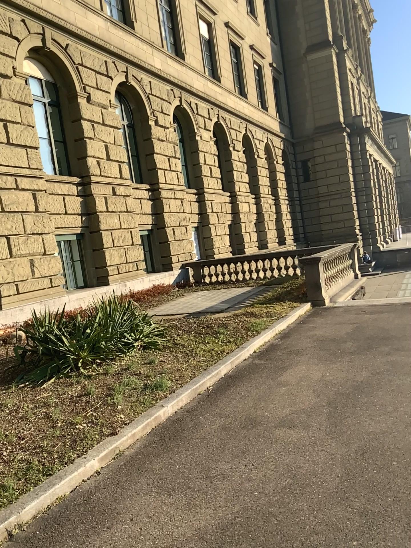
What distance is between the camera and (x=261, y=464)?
10.3ft

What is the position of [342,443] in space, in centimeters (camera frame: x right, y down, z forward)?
(101, 128, 331)

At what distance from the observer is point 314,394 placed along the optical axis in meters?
4.38

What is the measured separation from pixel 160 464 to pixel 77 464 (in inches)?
24.7

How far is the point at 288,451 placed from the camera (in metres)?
3.29

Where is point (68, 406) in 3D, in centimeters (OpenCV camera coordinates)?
(-132, 135, 440)

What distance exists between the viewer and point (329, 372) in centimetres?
491

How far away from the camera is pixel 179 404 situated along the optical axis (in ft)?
14.7

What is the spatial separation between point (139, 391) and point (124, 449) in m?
1.11

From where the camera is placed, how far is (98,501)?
2.91 meters

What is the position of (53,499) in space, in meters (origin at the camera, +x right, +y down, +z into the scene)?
(-0.99, 1.51, 2.97)

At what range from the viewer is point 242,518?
2.56 metres

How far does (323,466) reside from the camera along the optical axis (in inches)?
119

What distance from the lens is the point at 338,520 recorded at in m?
2.45
